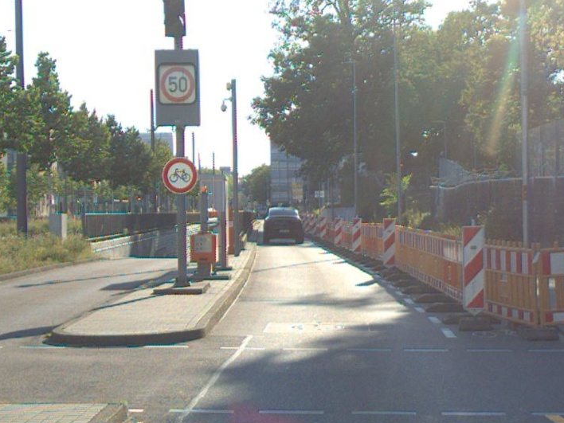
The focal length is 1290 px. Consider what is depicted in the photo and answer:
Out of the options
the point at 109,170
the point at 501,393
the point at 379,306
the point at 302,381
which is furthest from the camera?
the point at 109,170

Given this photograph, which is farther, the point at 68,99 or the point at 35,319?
the point at 68,99

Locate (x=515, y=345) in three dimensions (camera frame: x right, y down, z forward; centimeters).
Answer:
(273, 150, 1490)

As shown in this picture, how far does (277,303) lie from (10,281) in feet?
28.9

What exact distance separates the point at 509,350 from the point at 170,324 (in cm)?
430

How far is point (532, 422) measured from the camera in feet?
31.1

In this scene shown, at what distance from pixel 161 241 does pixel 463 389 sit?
217 ft

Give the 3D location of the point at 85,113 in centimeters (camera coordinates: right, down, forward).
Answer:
(-712, -341, 4732)

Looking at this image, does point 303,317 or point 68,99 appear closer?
point 303,317

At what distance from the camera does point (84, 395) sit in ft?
35.5

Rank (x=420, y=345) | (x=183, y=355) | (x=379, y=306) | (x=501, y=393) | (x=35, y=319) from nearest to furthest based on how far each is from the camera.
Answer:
1. (x=501, y=393)
2. (x=183, y=355)
3. (x=420, y=345)
4. (x=35, y=319)
5. (x=379, y=306)

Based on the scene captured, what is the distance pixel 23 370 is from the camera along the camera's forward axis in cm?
1245

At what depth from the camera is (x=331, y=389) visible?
11230 mm

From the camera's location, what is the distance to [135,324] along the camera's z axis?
1618 centimetres

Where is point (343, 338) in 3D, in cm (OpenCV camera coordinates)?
(75, 147, 1558)

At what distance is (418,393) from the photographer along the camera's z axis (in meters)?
11.0

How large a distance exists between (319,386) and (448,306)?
28.0ft

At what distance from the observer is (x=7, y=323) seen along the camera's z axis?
17791 millimetres

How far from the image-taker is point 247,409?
10.0 m

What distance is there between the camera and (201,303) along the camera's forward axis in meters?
19.5

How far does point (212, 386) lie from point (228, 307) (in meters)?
8.31

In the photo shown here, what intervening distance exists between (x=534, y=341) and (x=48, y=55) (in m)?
34.9

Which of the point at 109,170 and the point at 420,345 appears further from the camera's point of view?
the point at 109,170
